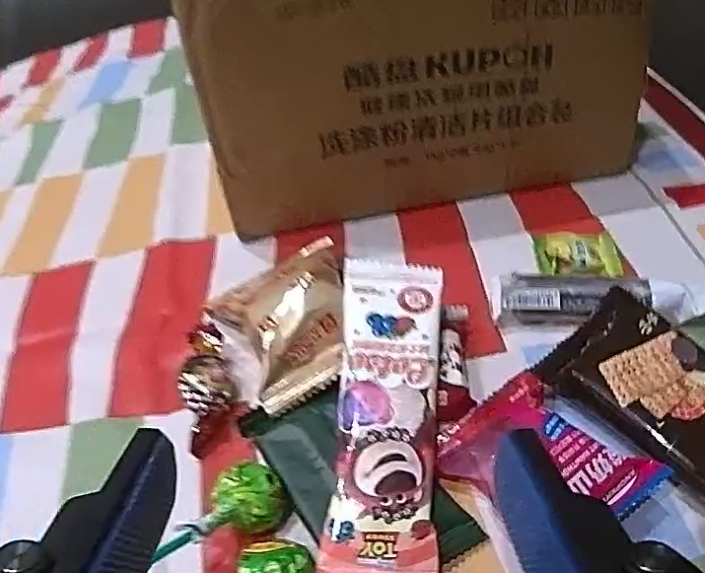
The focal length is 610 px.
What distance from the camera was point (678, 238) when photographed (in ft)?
0.951

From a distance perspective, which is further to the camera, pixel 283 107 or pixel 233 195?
pixel 233 195

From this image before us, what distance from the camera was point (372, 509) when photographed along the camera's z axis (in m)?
0.187

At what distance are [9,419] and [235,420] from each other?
12.0 centimetres

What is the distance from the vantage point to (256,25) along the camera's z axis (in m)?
0.237

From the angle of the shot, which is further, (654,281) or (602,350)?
(654,281)

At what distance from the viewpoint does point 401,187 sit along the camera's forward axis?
0.314 meters

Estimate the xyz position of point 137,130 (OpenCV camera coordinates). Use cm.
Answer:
(-16.6, -12.1, 43.9)

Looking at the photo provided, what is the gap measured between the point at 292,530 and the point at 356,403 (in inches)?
2.06

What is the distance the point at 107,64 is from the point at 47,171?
0.209 metres

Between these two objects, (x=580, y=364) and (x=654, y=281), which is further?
(x=654, y=281)

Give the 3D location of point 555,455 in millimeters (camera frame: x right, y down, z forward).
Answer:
(66, 54, 183)

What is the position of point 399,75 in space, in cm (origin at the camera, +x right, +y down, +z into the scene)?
(2.2, -9.6, 26.5)

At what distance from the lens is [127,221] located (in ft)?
1.160

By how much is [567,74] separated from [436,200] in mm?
98

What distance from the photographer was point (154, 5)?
0.718 meters

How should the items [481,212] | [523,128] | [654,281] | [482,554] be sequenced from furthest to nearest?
[481,212] → [523,128] → [654,281] → [482,554]

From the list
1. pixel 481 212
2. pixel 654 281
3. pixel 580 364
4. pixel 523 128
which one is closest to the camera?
pixel 580 364

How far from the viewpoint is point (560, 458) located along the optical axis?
7.16 inches

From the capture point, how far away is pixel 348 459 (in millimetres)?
197

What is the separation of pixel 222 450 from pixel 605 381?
151 millimetres

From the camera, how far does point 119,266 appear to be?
32.2cm

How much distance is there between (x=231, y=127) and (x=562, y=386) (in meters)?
0.183
